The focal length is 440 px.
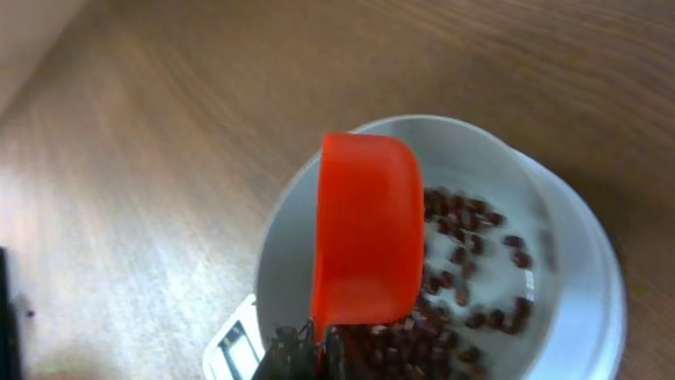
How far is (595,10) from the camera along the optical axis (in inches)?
9.86

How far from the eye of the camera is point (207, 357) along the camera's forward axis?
0.923ft

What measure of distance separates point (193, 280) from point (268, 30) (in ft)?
0.786

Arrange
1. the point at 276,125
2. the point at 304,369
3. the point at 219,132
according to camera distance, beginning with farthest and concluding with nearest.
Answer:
the point at 219,132 → the point at 276,125 → the point at 304,369

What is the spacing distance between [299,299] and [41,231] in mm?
467

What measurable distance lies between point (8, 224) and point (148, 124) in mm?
289

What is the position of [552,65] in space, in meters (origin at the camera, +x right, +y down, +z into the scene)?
(0.120, -0.070, 0.251)

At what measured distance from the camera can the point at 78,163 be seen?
0.530 meters

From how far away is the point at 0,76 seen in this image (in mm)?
759

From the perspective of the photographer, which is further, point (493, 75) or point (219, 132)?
point (219, 132)

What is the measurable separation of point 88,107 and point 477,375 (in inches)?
23.22

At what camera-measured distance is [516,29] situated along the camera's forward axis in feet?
0.895

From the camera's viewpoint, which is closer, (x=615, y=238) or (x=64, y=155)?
(x=615, y=238)

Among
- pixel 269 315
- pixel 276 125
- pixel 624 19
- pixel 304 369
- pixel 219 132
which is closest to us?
pixel 304 369

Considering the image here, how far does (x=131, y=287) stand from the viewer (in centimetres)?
37.8

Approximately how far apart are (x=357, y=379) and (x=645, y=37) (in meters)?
0.247

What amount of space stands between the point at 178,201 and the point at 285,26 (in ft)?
0.615

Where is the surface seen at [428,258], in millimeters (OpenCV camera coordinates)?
(40, 30, 196)

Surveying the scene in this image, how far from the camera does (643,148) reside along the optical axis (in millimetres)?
211

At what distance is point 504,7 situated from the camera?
28.3cm

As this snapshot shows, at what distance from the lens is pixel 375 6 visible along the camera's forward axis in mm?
349

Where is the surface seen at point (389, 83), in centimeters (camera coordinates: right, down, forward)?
(3.6, -7.5, 31.0)

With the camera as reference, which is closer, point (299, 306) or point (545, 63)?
point (299, 306)
